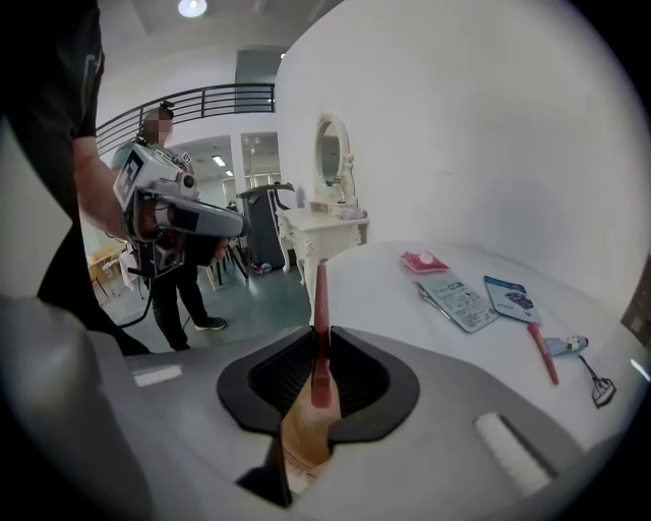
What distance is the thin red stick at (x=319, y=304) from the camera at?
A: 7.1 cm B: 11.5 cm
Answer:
B
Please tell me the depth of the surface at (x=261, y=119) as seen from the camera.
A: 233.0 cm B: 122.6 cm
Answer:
A
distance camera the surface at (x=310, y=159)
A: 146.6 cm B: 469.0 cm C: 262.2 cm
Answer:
A
